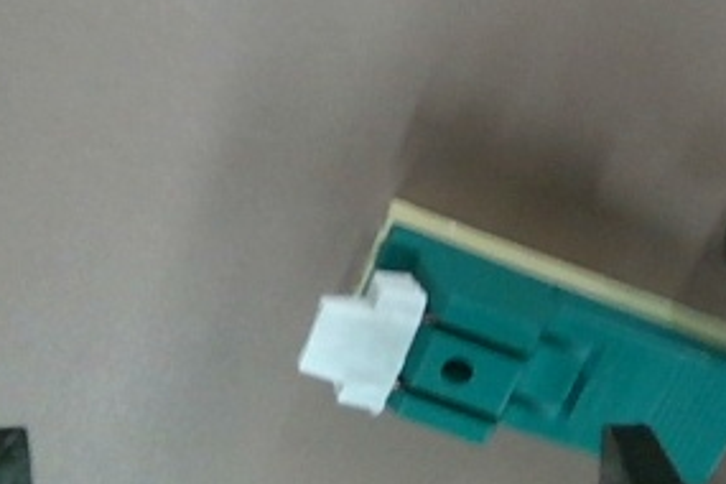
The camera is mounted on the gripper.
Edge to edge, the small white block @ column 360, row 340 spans 1.0 inches.
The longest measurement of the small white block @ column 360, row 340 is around 1.5 inches.
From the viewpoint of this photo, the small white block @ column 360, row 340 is 10.2 inches away.
